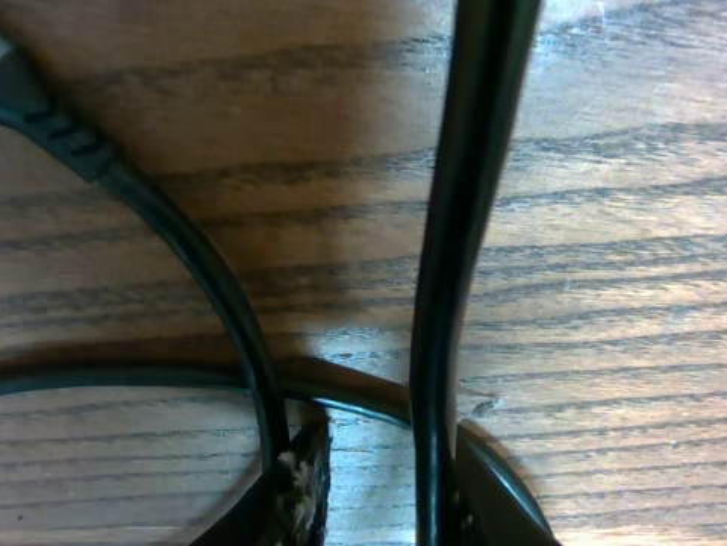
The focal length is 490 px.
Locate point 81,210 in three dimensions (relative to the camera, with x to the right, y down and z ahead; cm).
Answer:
(-4.2, -0.9, 7.5)

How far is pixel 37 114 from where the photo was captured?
6.7 centimetres

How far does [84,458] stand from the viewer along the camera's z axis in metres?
0.095

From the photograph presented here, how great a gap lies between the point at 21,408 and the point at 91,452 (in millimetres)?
14

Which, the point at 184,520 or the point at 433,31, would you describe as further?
the point at 184,520

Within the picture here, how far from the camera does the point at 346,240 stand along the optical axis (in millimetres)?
80

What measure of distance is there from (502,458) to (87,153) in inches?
3.67

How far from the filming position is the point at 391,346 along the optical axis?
0.291 ft

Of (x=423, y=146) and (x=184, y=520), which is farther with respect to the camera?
(x=184, y=520)

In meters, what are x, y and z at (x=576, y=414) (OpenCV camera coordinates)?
(0.044, 0.029, 0.098)

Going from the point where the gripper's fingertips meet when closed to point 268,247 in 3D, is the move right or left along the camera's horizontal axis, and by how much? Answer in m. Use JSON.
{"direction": "left", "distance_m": 0.019}

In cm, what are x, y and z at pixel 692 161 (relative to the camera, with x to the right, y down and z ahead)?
(5.4, -1.8, 7.7)

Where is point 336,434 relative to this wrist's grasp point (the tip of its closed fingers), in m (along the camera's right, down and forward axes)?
(-0.009, -0.002, 0.001)

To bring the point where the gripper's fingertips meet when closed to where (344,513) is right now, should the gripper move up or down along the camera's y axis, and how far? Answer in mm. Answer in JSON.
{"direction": "down", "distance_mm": 18}

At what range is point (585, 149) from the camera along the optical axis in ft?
0.248

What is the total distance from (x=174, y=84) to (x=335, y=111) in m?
0.022

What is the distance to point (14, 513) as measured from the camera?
0.100 metres

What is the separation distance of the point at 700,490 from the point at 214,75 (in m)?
0.134

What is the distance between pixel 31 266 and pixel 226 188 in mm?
33

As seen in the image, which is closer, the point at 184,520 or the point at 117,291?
the point at 117,291

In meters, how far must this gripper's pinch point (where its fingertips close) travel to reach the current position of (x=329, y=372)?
0.019

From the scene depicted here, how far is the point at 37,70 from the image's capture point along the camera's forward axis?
6.7 cm

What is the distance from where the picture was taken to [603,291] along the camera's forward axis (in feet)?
0.284

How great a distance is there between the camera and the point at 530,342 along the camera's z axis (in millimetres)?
90
